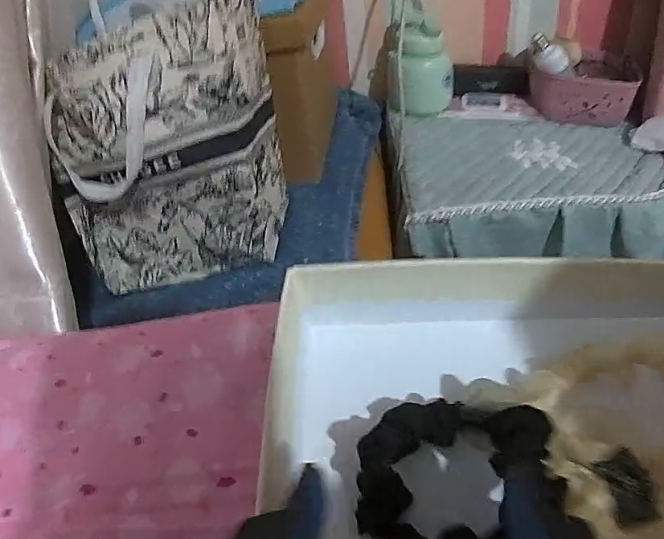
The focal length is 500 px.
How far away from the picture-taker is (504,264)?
0.517ft

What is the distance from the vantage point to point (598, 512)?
11.4 centimetres

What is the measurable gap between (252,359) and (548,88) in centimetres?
77.1

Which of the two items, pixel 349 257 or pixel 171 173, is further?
pixel 349 257

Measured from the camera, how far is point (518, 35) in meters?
0.790

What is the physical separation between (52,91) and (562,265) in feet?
1.606

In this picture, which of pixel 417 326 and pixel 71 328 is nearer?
pixel 417 326

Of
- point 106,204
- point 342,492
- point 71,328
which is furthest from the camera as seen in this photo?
point 106,204

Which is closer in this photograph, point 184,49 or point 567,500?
point 567,500

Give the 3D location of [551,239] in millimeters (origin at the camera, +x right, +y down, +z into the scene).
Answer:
(316, -51, 674)

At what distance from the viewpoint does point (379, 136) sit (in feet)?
2.741

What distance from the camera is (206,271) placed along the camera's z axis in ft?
1.949

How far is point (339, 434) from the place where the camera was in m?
0.160

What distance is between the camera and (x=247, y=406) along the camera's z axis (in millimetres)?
170

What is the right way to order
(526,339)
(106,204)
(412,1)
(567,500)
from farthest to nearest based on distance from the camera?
(412,1)
(106,204)
(526,339)
(567,500)

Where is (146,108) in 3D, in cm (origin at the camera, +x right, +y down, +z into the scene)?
(-18.5, -16.2, 45.0)

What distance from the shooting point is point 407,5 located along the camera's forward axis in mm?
755

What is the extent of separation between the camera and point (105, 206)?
53.7 cm

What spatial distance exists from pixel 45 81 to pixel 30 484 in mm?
415

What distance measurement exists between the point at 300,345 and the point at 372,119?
0.752 m

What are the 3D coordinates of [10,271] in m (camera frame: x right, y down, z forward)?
(-0.268, -0.011, 0.351)

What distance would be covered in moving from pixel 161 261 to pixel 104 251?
0.251ft

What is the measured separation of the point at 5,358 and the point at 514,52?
89.7cm
